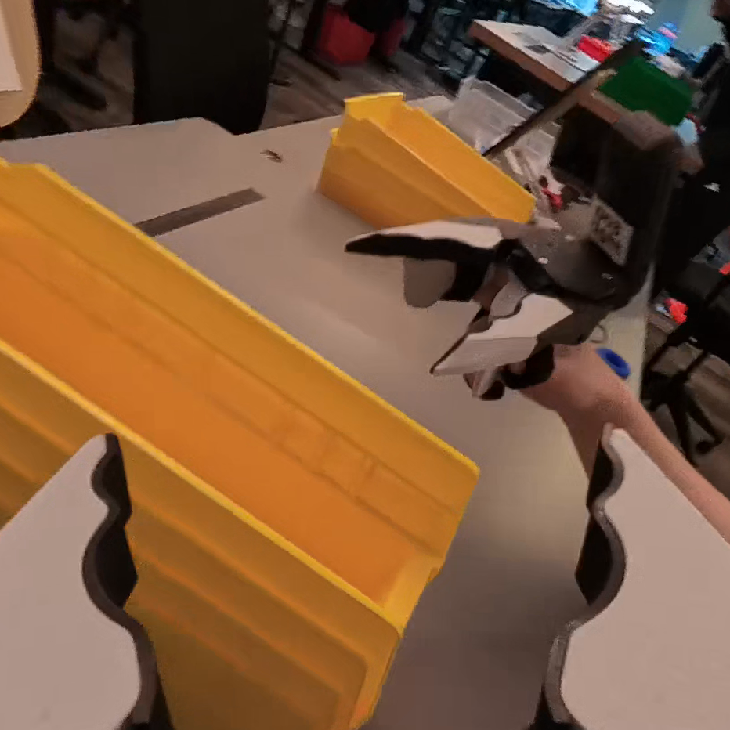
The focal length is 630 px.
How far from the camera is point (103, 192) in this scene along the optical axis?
2.273 ft

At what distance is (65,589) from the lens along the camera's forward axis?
8.3 centimetres

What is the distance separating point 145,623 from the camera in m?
0.247

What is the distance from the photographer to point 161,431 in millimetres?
327

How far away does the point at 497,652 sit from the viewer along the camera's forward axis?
0.429 metres

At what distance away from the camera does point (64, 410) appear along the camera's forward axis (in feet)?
0.692

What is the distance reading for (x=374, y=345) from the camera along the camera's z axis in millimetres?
696

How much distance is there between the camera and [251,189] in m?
0.868

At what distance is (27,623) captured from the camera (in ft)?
0.252
